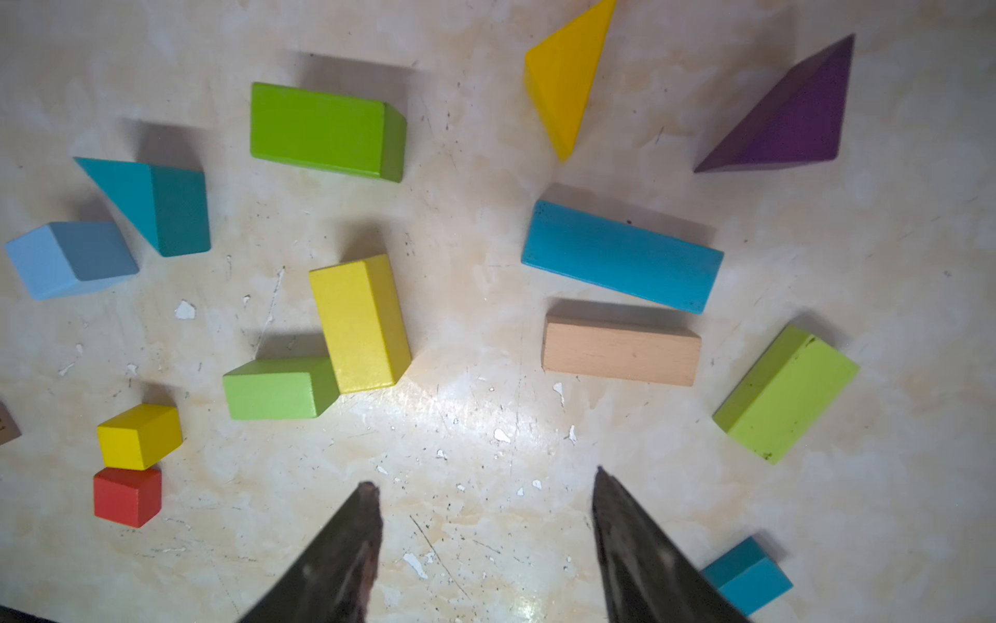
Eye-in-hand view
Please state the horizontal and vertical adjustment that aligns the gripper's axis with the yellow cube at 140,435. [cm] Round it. Move 20 centimetres left and 7 centimetres down.
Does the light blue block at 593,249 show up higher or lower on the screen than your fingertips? In the photo, the light blue block at 593,249 appears higher than the fingertips.
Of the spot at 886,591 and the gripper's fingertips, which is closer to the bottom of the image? The spot at 886,591 is nearer the bottom of the image than the gripper's fingertips.
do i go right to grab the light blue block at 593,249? Yep
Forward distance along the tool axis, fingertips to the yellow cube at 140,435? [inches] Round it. 3 inches.
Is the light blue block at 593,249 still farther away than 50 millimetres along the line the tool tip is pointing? Yep
